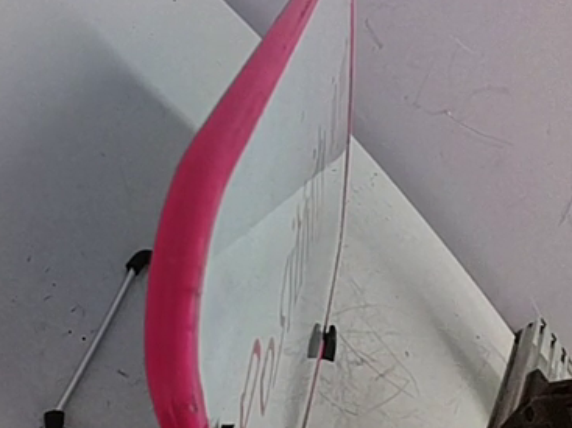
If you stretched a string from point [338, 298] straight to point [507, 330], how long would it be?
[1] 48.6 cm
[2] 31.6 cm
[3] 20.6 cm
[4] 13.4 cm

2

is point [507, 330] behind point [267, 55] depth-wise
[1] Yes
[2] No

1

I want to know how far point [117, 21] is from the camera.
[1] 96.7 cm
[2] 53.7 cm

2

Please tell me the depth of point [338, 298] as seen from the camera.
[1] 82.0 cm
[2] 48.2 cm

2

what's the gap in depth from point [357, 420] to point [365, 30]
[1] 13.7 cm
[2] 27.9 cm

2

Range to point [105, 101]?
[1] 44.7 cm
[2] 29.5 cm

1

